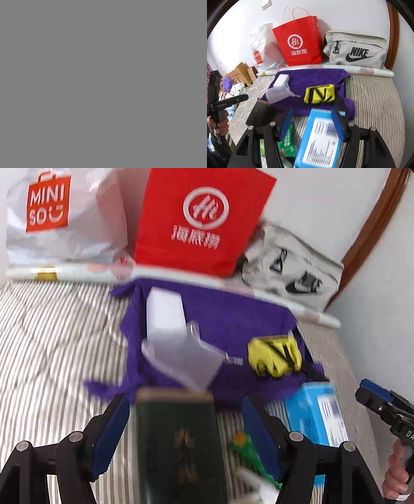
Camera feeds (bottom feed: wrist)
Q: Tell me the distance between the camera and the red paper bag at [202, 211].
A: 31.8 centimetres, roughly.
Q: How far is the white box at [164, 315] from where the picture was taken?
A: The depth is 27.1 centimetres.
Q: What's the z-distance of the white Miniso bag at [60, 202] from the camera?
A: Maybe 18.3 centimetres.
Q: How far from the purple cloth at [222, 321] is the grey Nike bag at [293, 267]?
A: It comes to 24.5 centimetres.
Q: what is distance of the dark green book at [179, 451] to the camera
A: 14.7 centimetres or so.
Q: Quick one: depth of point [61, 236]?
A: Depth: 22.3 centimetres.
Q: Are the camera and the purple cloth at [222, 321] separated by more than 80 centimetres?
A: No.
